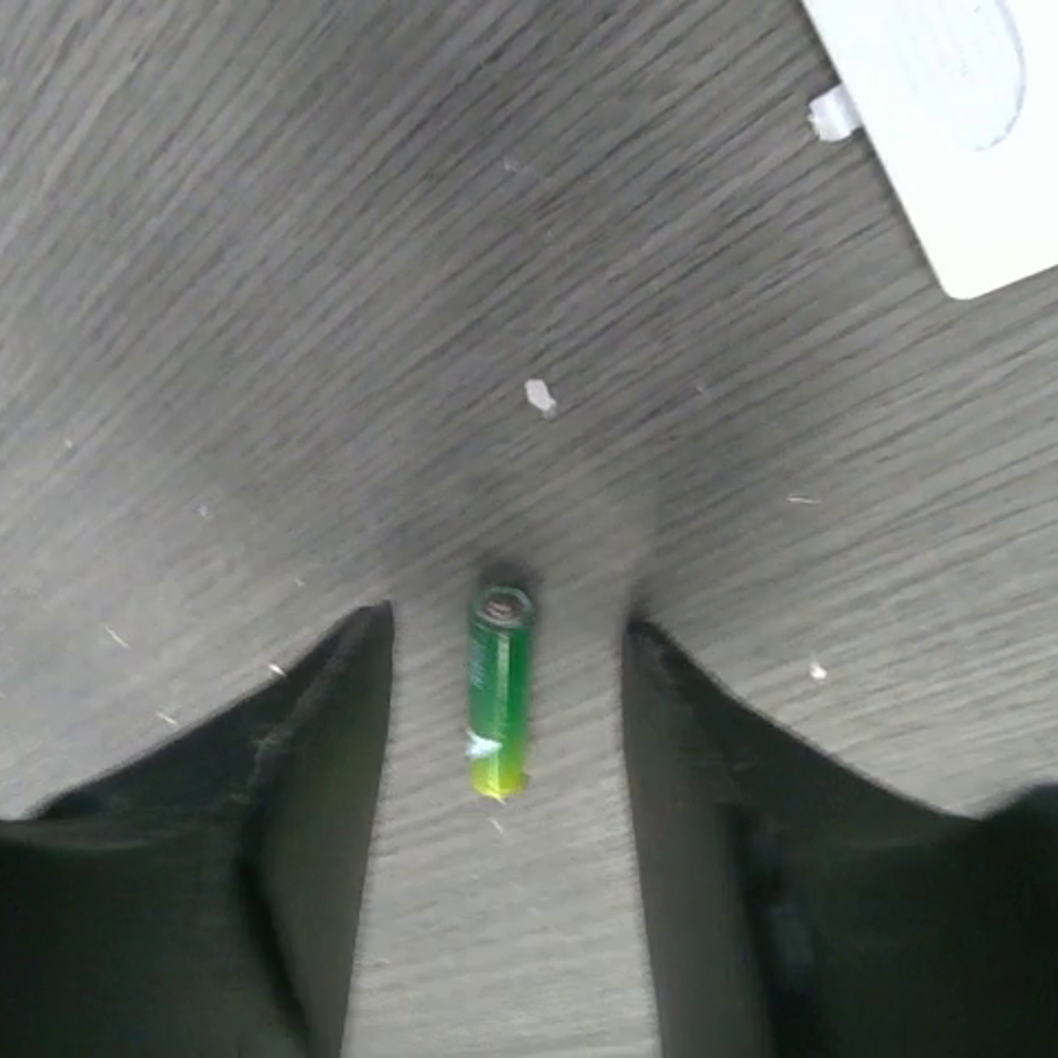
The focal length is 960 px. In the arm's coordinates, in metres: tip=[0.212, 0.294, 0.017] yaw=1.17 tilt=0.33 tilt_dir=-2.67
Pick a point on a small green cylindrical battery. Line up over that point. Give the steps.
Small green cylindrical battery: at (501, 618)
Where the gripper would land: (505, 636)
Offset right in the image ≈ -0.001 m
Offset up in the image ≈ 0.003 m
Image right, in the arm's axes = (cos(yaw), sin(yaw)) = (cos(1.17), sin(1.17)) = (0.390, 0.921)
Image up, in the arm's axes = (-sin(yaw), cos(yaw)) = (-0.921, 0.390)
Move = offset right * image right + offset up * image up = -0.001 * (0.390, 0.921) + 0.003 * (-0.921, 0.390) = (-0.003, 0.000) m
New position = tip + move = (0.212, 0.294) + (-0.003, 0.000) = (0.209, 0.294) m
Length of the move = sqrt((-0.003)^2 + 0.000^2) = 0.003 m
Already lined up (within 0.02 m)? 0.003 < 0.02, so yes
